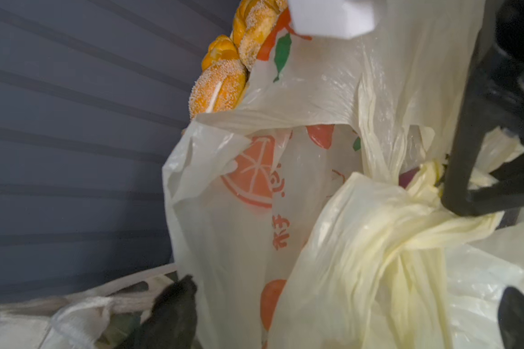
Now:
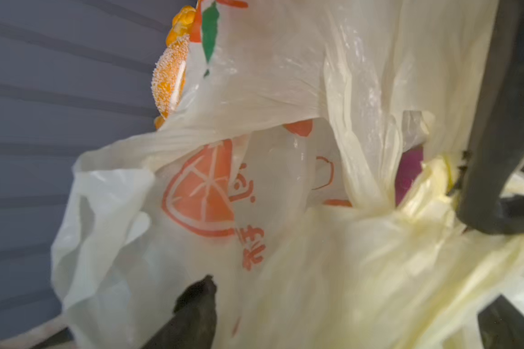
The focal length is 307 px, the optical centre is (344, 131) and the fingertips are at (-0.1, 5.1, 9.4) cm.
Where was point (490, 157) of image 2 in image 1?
[460, 153]
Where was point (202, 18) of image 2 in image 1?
[276, 43]
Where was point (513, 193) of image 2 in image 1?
[478, 185]
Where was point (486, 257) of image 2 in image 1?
[457, 220]
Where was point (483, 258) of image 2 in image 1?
[455, 220]
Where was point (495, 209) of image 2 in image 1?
[465, 195]
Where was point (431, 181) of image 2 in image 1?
[425, 175]
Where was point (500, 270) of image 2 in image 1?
[466, 228]
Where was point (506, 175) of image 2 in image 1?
[470, 168]
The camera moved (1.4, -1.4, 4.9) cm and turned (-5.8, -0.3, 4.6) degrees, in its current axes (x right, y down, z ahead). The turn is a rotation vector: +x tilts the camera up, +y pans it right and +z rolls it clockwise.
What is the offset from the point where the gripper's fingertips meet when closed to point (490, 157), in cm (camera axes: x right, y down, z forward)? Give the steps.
In image 1: (460, 153)
Lens distortion: small
Without the rotation = (460, 153) rotated by (5.8, 0.3, -4.6) degrees = (462, 112)
Shift in y = 112 − 157 = -45 px
Pixels from centre = 112 − 131 = -19 px
Depth = (focal length × move down − pixels from centre × move ahead) ÷ shift = (307 × (-1.4) − (-19) × 4.9) ÷ (-45) = (-429.8 − (-93.1)) ÷ (-45) = -336.7 ÷ (-45) = 7.5 cm
Right of the camera = (x − centre x) × depth ÷ focal length = (490 − 344) × 7.5 ÷ 307 = 3.6 cm
Down from the camera = (y − centre y) × depth ÷ focal length = (157 − 131) × 7.5 ÷ 307 = 0.6 cm
Offset = (right, down, depth) − fingertips = (3.6, 0.6, 7.5) − (-0.1, 5.1, 9.4) = (3.7, -4.5, -1.9) cm
Between the fingers? no
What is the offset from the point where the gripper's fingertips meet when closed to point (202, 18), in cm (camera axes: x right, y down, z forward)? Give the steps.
In image 1: (276, 43)
Lens distortion: small
Without the rotation = (276, 43) rotated by (5.8, 0.3, -4.6) degrees = (267, 14)
Shift in x = 267 − 202 = 65 px
Pixels from centre = 267 − 344 = -77 px
Depth = (focal length × move right − pixels from centre × move ahead) ÷ shift = (307 × 1.4 − (-77) × 4.9) ÷ 65 = (429.8 − (-377.3)) ÷ 65 = 807.1 ÷ 65 = 12.4 cm
Right of the camera ≈ -5.8 cm
Down from the camera ≈ -4.3 cm
Offset = (right, down, depth) − fingertips = (-5.8, -4.3, 12.4) − (-0.1, 5.1, 9.4) = (-5.7, -9.4, 3.0) cm
Between the fingers? no
